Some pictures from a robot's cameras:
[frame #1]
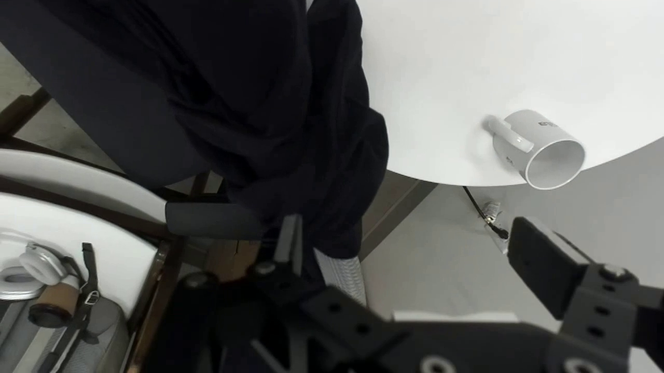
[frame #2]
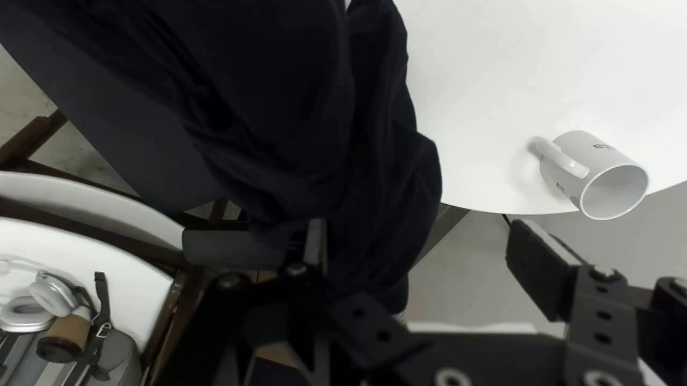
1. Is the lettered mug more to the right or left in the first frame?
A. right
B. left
A
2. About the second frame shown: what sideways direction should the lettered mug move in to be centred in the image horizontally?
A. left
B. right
A
